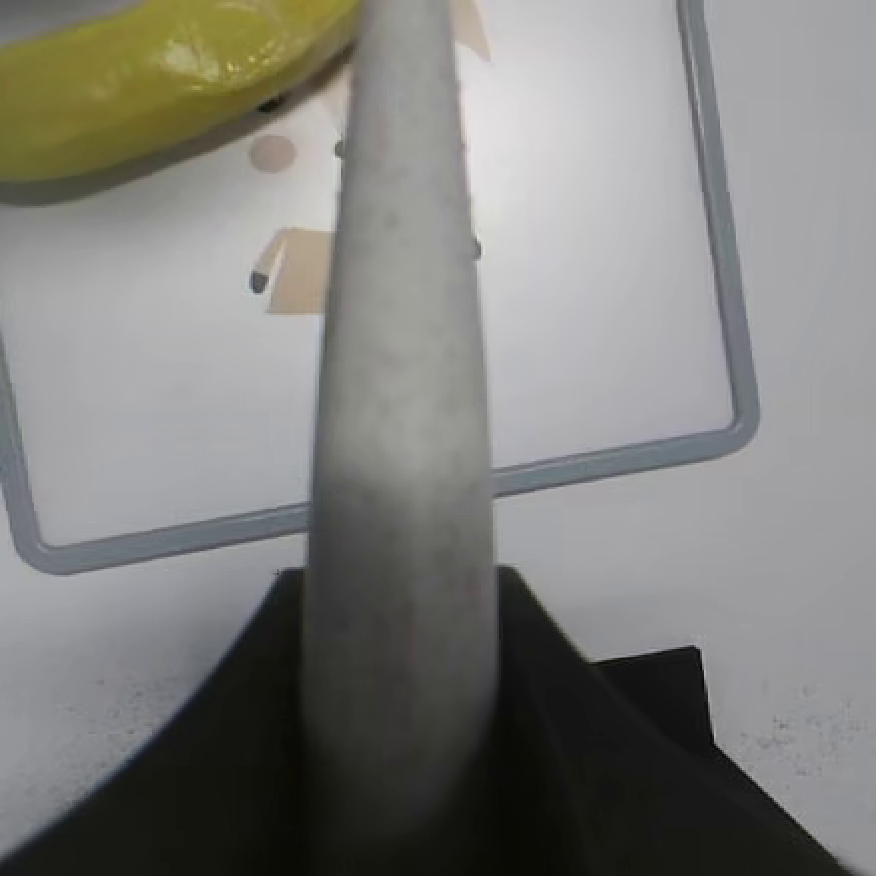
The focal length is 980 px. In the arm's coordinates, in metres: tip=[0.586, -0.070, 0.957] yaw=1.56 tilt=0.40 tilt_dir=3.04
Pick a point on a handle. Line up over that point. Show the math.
Handle: at (398, 402)
Where the gripper would land: (401, 647)
Gap right in the image ≈ -0.002 m
Gap up in the image ≈ 0.030 m
Image right, in the arm's axes = (cos(yaw), sin(yaw)) = (cos(1.56), sin(1.56)) = (0.011, 1.000)
Image up, in the arm's axes = (-sin(yaw), cos(yaw)) = (-1.000, 0.011)
Move = gap right × image right + gap up × image up = -0.002 × (0.011, 1.000) + 0.030 × (-1.000, 0.011) = (-0.030, -0.002) m
Target = tip + move = (0.586, -0.070) + (-0.030, -0.002) = (0.556, -0.072) m
Length of the move = √((-0.030)² + (-0.002)²) = 0.030 m
Lined up before the move (within 0.02 m)? 0.030 ≥ 0.02, so no
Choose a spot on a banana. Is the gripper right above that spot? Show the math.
Banana: at (128, 78)
Where the gripper would land: (401, 647)
Gap right in the image ≈ -0.061 m
Gap up in the image ≈ 0.113 m
Image right, in the arm's axes = (cos(yaw), sin(yaw)) = (cos(1.56), sin(1.56)) = (0.011, 1.000)
Image up, in the arm's axes = (-sin(yaw), cos(yaw)) = (-1.000, 0.011)
Move = gap right × image right + gap up × image up = -0.061 × (0.011, 1.000) + 0.113 × (-1.000, 0.011) = (-0.114, -0.060) m
Target = tip + move = (0.586, -0.070) + (-0.114, -0.060) = (0.472, -0.130) m
Length of the move = √((-0.114)² + (-0.060)²) = 0.129 m
Lined up (within 0.02 m)? 0.129 ≥ 0.02, so no
